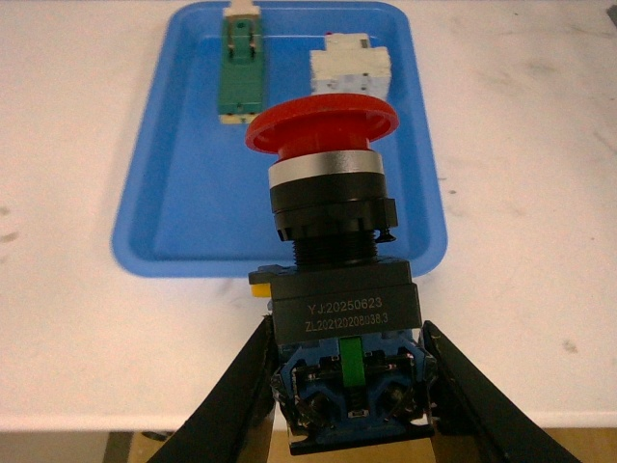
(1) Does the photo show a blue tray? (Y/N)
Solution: Y.
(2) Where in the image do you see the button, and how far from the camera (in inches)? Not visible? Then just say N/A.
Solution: x=333, y=241, 3.3 in
